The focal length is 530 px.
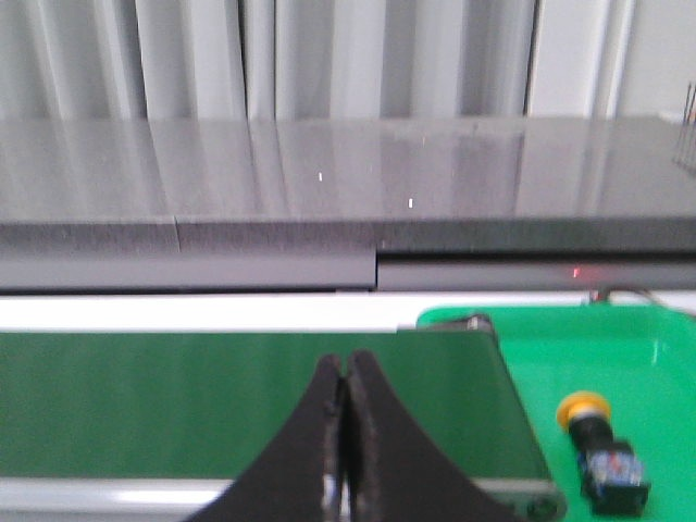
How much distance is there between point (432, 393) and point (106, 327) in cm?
38.7

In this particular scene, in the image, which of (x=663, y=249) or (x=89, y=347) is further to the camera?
(x=663, y=249)

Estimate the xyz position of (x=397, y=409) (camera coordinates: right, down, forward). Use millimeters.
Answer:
(9, 26, 88)

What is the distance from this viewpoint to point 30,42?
3.663 feet

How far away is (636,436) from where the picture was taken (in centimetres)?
41.5

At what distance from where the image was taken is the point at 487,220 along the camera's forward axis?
1.918 feet

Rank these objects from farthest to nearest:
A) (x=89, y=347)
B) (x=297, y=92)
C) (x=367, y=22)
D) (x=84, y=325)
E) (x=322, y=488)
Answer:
(x=297, y=92)
(x=367, y=22)
(x=84, y=325)
(x=89, y=347)
(x=322, y=488)

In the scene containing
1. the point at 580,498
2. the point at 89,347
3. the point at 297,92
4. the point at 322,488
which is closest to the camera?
the point at 322,488

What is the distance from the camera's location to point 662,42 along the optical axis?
1.067 meters

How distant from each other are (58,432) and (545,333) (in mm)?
424

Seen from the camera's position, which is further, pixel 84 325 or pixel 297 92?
pixel 297 92

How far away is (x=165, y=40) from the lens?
1092 mm

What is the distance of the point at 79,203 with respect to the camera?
2.115 ft

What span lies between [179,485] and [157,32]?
3.293 feet

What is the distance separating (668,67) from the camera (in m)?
1.088

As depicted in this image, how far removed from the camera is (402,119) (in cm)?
114.3

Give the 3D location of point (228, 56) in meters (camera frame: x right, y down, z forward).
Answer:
(-0.230, -0.384, 1.073)

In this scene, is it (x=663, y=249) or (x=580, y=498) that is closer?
(x=580, y=498)

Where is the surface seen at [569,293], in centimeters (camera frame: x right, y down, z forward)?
(26.2, 5.2, 62.8)

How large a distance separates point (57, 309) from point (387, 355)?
424mm

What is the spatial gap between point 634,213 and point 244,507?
2.040 feet

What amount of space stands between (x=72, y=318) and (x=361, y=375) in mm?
592

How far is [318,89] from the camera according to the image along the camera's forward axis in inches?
44.84
